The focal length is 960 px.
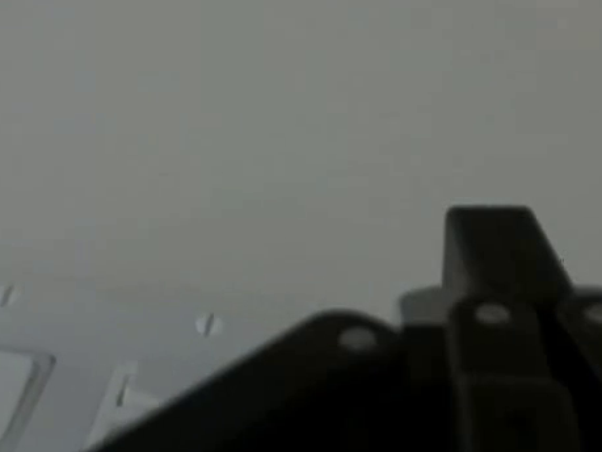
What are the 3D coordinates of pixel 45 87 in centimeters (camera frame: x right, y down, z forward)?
(-7.8, -4.2, 29.2)

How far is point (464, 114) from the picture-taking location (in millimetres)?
298

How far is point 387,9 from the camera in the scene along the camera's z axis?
1.132 feet

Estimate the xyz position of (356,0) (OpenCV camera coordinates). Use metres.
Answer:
(0.020, -0.083, 0.348)

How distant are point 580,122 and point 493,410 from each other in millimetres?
216

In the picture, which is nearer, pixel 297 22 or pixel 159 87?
pixel 159 87

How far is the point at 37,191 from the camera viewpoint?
0.256 m

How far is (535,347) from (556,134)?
184 mm

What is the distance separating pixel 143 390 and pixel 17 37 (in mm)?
157

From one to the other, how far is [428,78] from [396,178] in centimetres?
5.6

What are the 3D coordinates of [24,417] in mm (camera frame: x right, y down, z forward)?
(-55, 38, 196)

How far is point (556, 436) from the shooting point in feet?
0.315

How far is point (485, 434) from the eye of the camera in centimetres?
9.6

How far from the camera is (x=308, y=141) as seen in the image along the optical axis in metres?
0.281

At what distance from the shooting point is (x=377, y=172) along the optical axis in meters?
0.273

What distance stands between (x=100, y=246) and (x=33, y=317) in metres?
0.030

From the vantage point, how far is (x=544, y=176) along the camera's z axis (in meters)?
0.276

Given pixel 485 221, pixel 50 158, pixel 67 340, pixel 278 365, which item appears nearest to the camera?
pixel 278 365

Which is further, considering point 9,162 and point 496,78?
point 496,78

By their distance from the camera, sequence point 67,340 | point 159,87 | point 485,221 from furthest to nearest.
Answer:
point 159,87
point 67,340
point 485,221

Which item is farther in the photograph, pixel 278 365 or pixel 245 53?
pixel 245 53

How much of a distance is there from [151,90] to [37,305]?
0.096 metres

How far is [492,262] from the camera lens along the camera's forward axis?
14.5 cm
